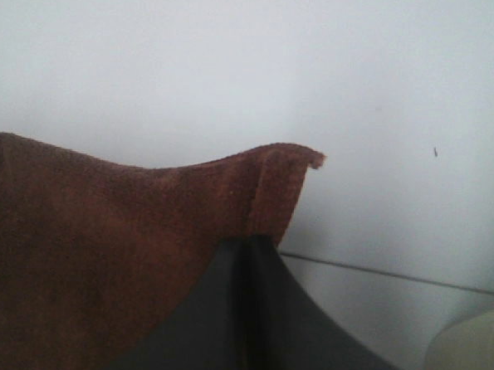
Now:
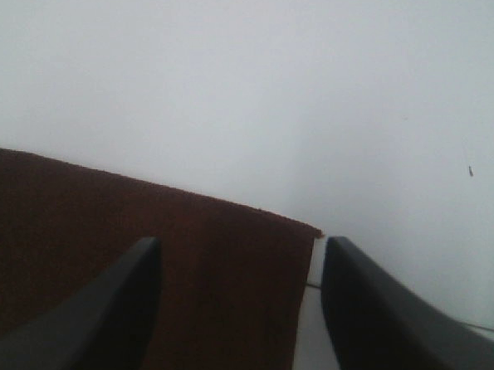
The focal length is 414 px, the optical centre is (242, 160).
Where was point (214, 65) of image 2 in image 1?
[210, 77]
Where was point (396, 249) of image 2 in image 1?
[368, 223]
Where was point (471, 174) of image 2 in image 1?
[436, 154]
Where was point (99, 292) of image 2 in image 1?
on the gripper
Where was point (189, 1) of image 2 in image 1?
[185, 20]
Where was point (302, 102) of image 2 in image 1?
[287, 103]
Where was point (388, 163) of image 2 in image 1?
[362, 151]
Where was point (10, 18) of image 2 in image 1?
[36, 54]
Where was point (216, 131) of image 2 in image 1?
[214, 136]
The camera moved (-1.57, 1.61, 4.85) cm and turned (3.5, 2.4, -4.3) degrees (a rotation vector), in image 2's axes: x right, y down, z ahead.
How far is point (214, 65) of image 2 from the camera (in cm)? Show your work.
In image 1: (210, 77)
Lens distortion: small
Without the rotation = (210, 77) rotated by (-3.5, -2.4, 4.3) degrees = (198, 100)
Disparity in y = 100 - 65 = 35 px
Pixels from centre = 100 - 160 = -60 px
Depth = (focal length * move down - pixels from centre * move ahead) / disparity = (414 * 1.61 - (-60) * 4.85) / 35 = (666.54 - (-291)) / 35 = 957.54 / 35 = 27.4 cm
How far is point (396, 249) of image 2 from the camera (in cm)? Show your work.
In image 1: (368, 223)
Lens distortion: small
Without the rotation = (368, 223) rotated by (-3.5, -2.4, 4.3) degrees = (345, 257)
Disparity in x = 345 - 396 = -51 px
Pixels from centre = 345 - 242 = 103 px
Depth = (focal length * move right - pixels from centre * move ahead) / disparity = (414 * (-1.57) - 103 * 4.85) / (-51) = (-649.98 - 499.55) / (-51) = -1149.53 / (-51) = 22.5 cm
